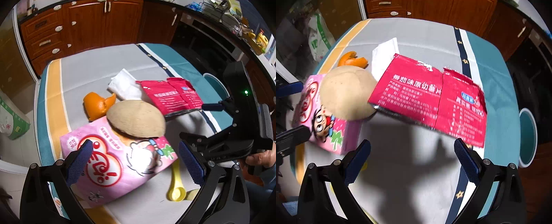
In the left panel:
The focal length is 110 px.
Query: how far is the spot at [114, 34] from the white napkin at pixel [124, 86] in real life
Result: 1.046 meters
Query: Between the spot at [114, 34] and the tan melon rind at pixel [136, 119], which is nearer the lens?
Result: the tan melon rind at pixel [136, 119]
Query: Given the spot at [56, 129] and the matt woven tablecloth at pixel [96, 69], return the one farther from the camera.
Result: the matt woven tablecloth at pixel [96, 69]
Query: Measure the tan melon rind at pixel [136, 119] to the matt woven tablecloth at pixel [96, 69], straight line.
Result: 0.219 meters
Query: What's the range from the camera to the pink box at pixel [119, 165]?
Result: 0.121 meters
Query: The spot at [151, 26] — depth?
Result: 0.812 meters
